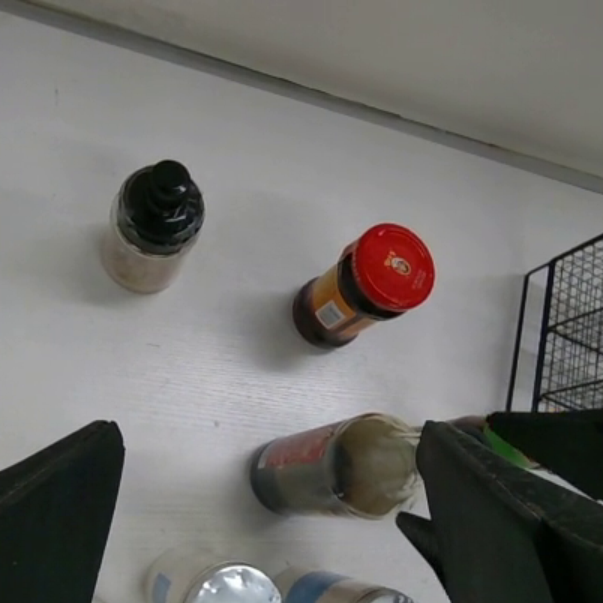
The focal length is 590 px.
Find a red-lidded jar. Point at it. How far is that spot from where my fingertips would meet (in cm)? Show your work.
Where the fingertips would meet: pixel (270, 432), depth ≈ 14.9 cm
Red-lidded jar: pixel (384, 273), depth ≈ 41.6 cm
Forward = object depth − fingertip depth = 41.6 − 14.9 = 26.7 cm
Right of the fingertips ≈ 7.0 cm
Down from the fingertips ≈ -8.3 cm
Distance = √(forward² + right² + down²) = √(26.7² + 7.0² + (-8.3)²) = 28.8 cm
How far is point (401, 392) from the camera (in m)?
0.557
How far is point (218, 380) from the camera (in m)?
0.494
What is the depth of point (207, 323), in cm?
50.1
